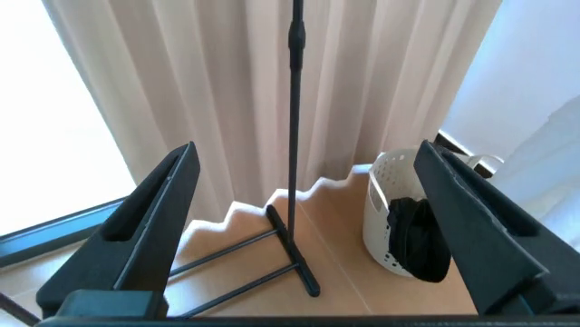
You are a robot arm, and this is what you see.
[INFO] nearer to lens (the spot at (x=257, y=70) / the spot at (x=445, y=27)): spot at (x=257, y=70)
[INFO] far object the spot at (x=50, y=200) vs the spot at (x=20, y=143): spot at (x=50, y=200)
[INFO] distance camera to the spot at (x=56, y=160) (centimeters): 101.8
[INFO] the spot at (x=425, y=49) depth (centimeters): 113.1
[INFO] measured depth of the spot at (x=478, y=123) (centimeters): 136.2
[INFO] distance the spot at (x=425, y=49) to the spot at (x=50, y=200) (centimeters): 152.2
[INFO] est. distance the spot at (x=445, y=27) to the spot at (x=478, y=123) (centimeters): 50.6
